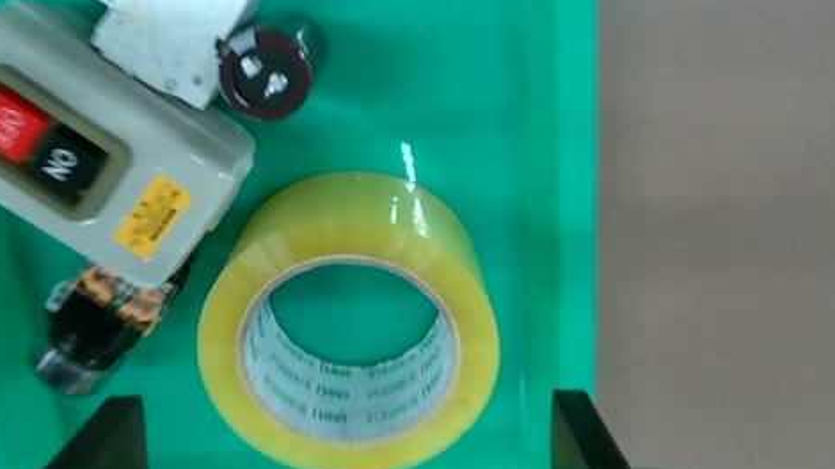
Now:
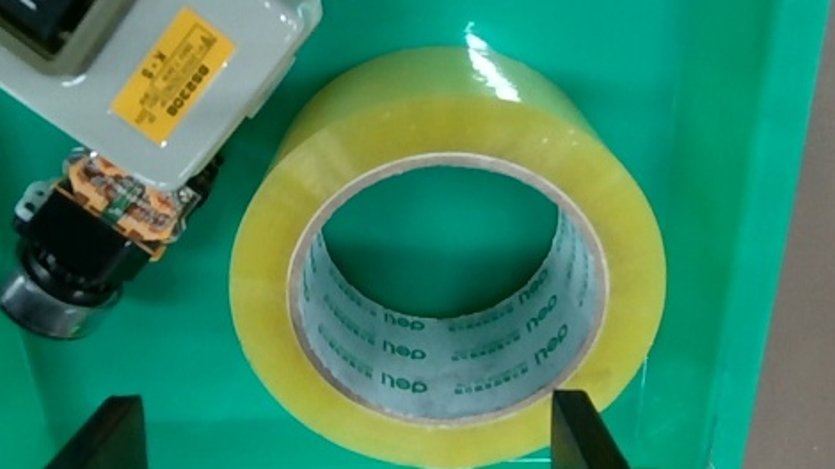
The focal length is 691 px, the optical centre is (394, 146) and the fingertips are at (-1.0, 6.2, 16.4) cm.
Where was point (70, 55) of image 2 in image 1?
[85, 207]
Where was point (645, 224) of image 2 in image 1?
[483, 304]
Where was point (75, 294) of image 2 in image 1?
[90, 362]
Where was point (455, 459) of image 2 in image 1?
out of view
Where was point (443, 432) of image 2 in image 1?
[357, 451]
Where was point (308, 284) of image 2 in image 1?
[256, 347]
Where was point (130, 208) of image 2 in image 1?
[127, 299]
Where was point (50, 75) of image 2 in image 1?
[72, 220]
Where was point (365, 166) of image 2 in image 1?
[290, 262]
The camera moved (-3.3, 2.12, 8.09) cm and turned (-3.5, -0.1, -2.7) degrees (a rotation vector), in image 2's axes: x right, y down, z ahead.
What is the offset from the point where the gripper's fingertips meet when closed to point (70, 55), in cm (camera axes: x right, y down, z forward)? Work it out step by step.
Match in image 1: (85, 207)
Lens distortion: small
With the camera's turn undone = (85, 207) rotated by (3.5, 0.1, 2.7) degrees = (86, 150)
Disparity in y = 150 − 55 = 95 px
Pixels from centre = 150 − 146 = 4 px
Depth = (focal length × move down − pixels from centre × move ahead) ÷ disparity = (691 × 2.12 − 4 × 8.09) ÷ 95 = (1464.92 − 32.36) ÷ 95 = 1432.56 ÷ 95 = 15.1 cm
Right of the camera = (x − centre x) × depth ÷ focal length = (70 − 394) × 15.1 ÷ 691 = -7.1 cm
Down from the camera = (y − centre y) × depth ÷ focal length = (55 − 146) × 15.1 ÷ 691 = -2.0 cm
From the fingertips = (right, down, depth) − fingertips = (-7.1, -2.0, 15.1) − (-1.0, 6.2, 16.4) = (-6.1, -8.2, -1.3) cm
Between the fingers? no
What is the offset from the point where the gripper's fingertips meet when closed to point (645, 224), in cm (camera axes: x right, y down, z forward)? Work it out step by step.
Match in image 1: (483, 304)
Lens distortion: small
With the camera's turn undone = (483, 304) rotated by (3.5, 0.1, 2.7) degrees = (477, 264)
Disparity in x = 477 − 645 = -168 px
Pixels from centre = 477 − 394 = 83 px
Depth = (focal length × move right − pixels from centre × move ahead) ÷ disparity = (691 × (-3.3) − 83 × 8.09) ÷ (-168) = (-2280.3 − 671.47) ÷ (-168) = -2951.77 ÷ (-168) = 17.6 cm
Right of the camera = (x − centre x) × depth ÷ focal length = (645 − 394) × 17.6 ÷ 691 = 6.4 cm
Down from the camera = (y − centre y) × depth ÷ focal length = (224 − 146) × 17.6 ÷ 691 = 2.0 cm
From the fingertips = (right, down, depth) − fingertips = (6.4, 2.0, 17.6) − (-1.0, 6.2, 16.4) = (7.4, -4.2, 1.2) cm
Between the fingers? no
